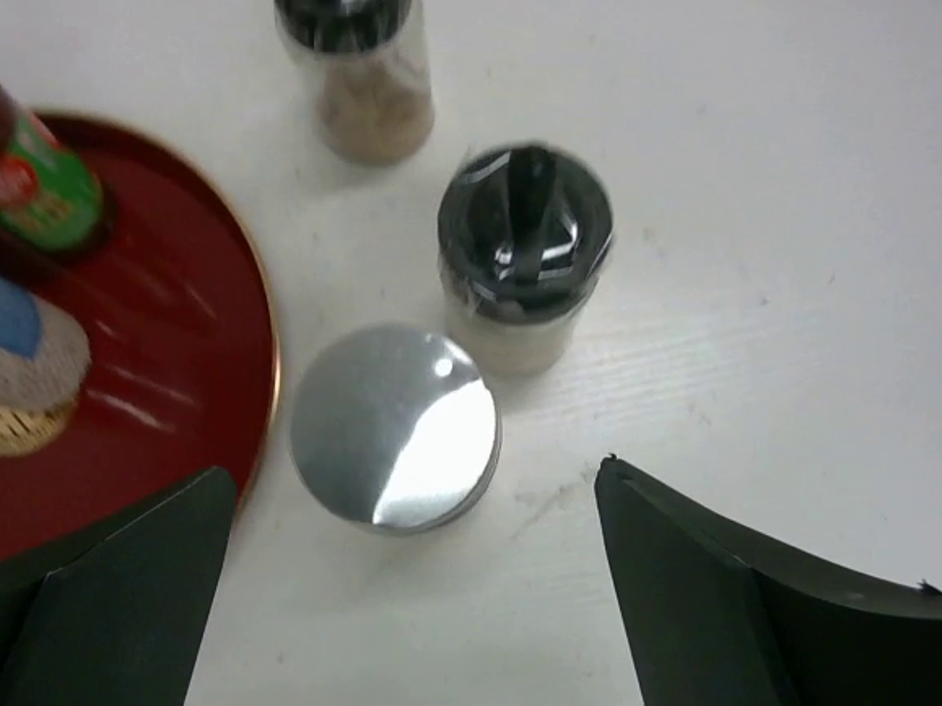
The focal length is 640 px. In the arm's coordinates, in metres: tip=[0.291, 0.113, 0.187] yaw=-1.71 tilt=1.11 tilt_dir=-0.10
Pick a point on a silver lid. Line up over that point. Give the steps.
Silver lid: at (396, 415)
Going straight down, the gripper lands at: (423, 488)
Error right in the image ≈ -0.007 m
Error up in the image ≈ 0.019 m
Image right, in the arm's axes = (cos(yaw), sin(yaw)) = (cos(-1.71), sin(-1.71)) = (-0.139, -0.990)
Image up, in the arm's axes = (-sin(yaw), cos(yaw)) = (0.990, -0.139)
Move = error right * image right + error up * image up = -0.007 * (-0.139, -0.990) + 0.019 * (0.990, -0.139) = (0.020, 0.004) m
Target = tip + move = (0.291, 0.113) + (0.020, 0.004) = (0.311, 0.117) m
Length of the move = sqrt(0.020^2 + 0.004^2) = 0.02040 m
Lined up to begin with (within 0.02 m)? 0.02040 >= 0.02, so no
